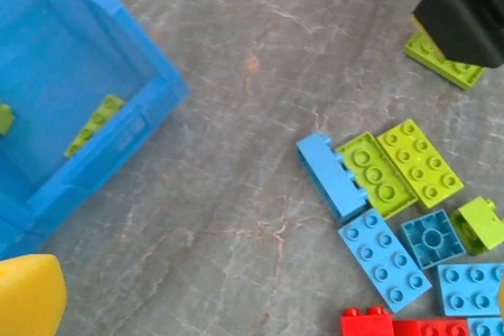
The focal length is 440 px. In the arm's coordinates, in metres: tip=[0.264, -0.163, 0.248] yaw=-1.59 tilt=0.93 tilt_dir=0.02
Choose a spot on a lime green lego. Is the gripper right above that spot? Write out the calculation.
Lime green lego: pixel (390, 195)
Spot straight below the gripper: (303, 319)
Offset right in the picture ≈ 0.067 m
Offset up in the picture ≈ 0.083 m
Picture right, in the arm's axes = (cos(yaw), sin(yaw)) = (cos(-1.59), sin(-1.59)) = (-0.019, -1.000)
Picture up, in the arm's axes = (-sin(yaw), cos(yaw)) = (1.000, -0.019)
Move = offset right · picture right + offset up · picture up = 0.067 · (-0.019, -1.000) + 0.083 · (1.000, -0.019) = (0.082, -0.069) m
Target = tip + move = (0.264, -0.163) + (0.082, -0.069) = (0.346, -0.232) m
Length of the move = √(0.082² + (-0.069)²) = 0.107 m
Lined up (within 0.02 m)? 0.107 ≥ 0.02, so no
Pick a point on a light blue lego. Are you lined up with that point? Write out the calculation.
Light blue lego: pixel (383, 258)
Spot straight below the gripper: (303, 319)
Offset right in the picture ≈ 0.055 m
Offset up in the picture ≈ 0.037 m
Picture right, in the arm's axes = (cos(yaw), sin(yaw)) = (cos(-1.59), sin(-1.59)) = (-0.019, -1.000)
Picture up, in the arm's axes = (-sin(yaw), cos(yaw)) = (1.000, -0.019)
Move = offset right · picture right + offset up · picture up = 0.055 · (-0.019, -1.000) + 0.037 · (1.000, -0.019) = (0.036, -0.056) m
Target = tip + move = (0.264, -0.163) + (0.036, -0.056) = (0.300, -0.219) m
Length of the move = √(0.036² + (-0.056)²) = 0.067 m
Lined up (within 0.02 m)? 0.067 ≥ 0.02, so no
